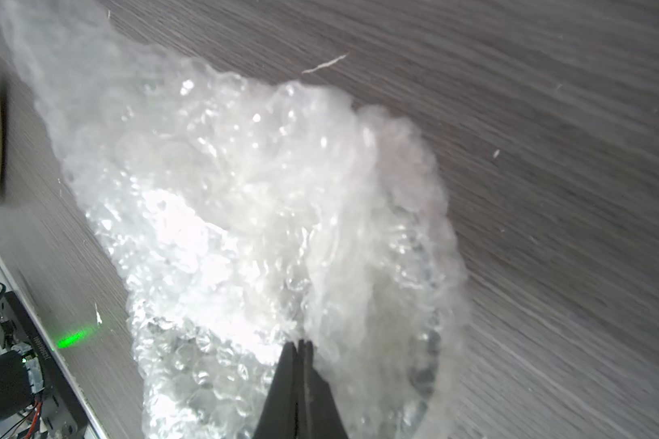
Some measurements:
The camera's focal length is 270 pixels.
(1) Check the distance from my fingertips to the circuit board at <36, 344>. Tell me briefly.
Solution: Estimated at 401 mm.
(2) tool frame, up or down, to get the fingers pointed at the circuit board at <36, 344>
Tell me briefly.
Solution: Go down.
